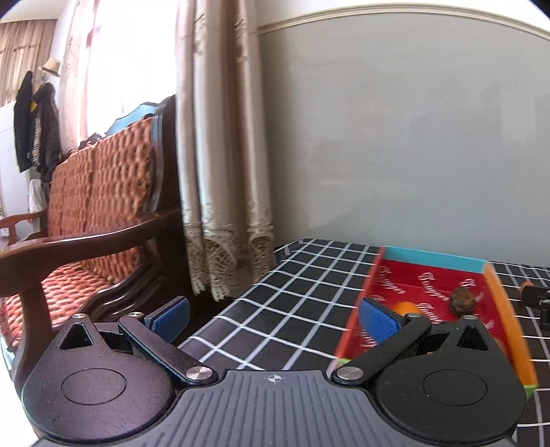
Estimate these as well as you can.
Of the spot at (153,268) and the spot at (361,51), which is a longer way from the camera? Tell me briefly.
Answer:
It's the spot at (153,268).
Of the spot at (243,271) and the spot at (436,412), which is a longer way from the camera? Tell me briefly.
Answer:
It's the spot at (243,271).
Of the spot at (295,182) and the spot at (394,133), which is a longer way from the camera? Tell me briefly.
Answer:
It's the spot at (295,182).
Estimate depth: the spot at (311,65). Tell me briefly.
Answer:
Around 49.2 cm.
